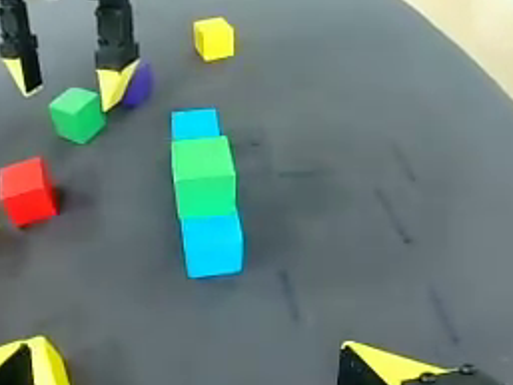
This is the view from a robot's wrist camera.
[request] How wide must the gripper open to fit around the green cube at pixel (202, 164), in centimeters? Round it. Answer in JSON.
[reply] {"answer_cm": 3}
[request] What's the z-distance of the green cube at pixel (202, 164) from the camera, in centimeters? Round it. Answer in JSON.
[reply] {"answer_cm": 21}
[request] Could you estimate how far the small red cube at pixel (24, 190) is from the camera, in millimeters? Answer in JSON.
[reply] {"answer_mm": 247}
